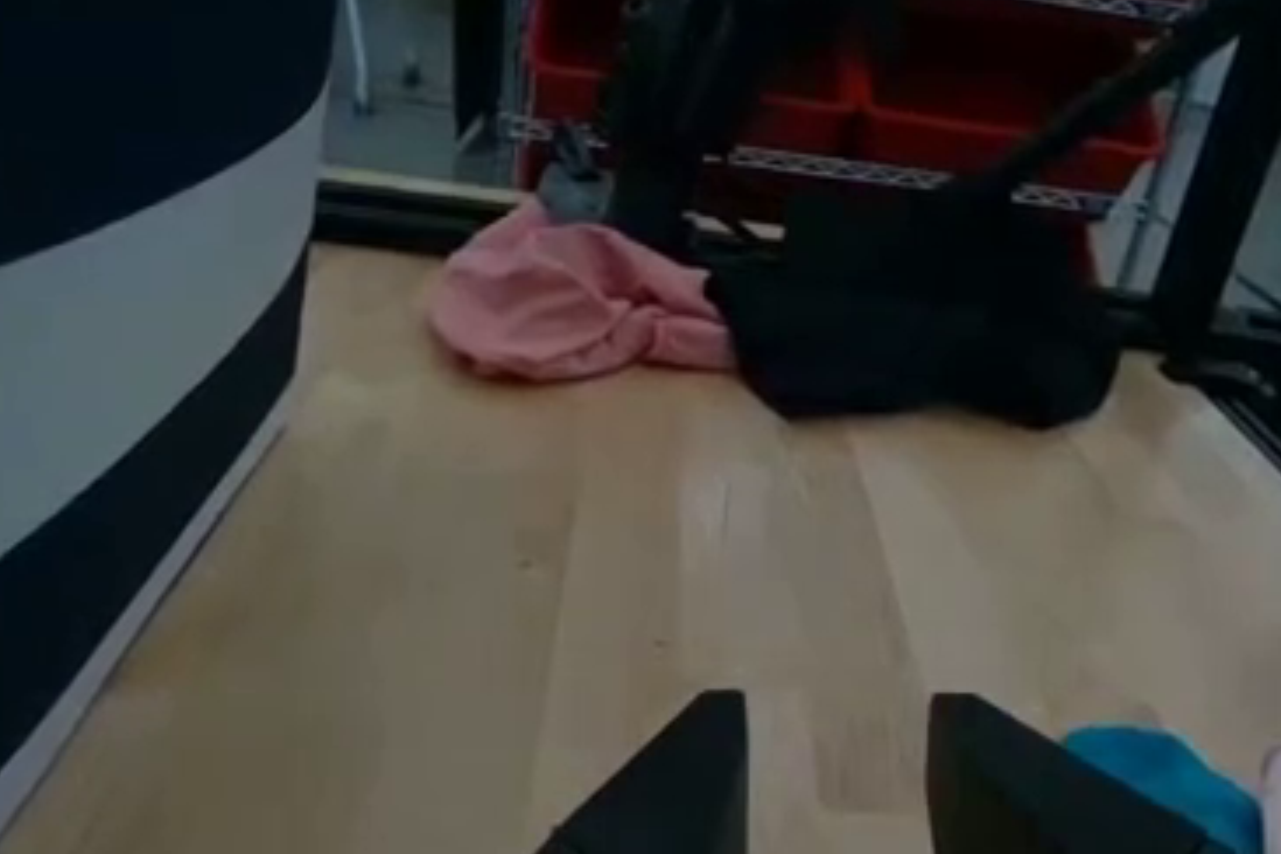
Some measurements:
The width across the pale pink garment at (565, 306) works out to 14.6cm.
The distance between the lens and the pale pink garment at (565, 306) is 60.9cm.
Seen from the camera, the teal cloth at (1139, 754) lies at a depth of 35.1cm.
